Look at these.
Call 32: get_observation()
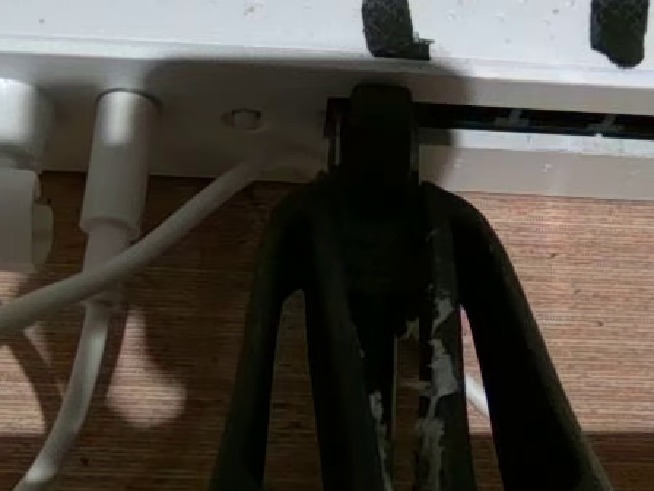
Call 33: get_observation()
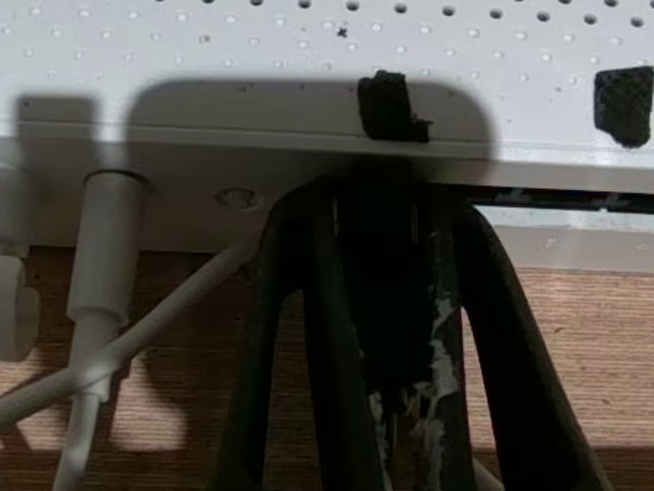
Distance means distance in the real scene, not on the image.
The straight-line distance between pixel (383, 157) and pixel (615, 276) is 5.5cm.
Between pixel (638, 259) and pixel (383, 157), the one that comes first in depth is pixel (383, 157).
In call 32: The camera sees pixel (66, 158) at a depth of 14.5cm.
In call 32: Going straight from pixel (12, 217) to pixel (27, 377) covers 3.0cm.
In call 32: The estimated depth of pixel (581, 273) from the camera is 15.3cm.
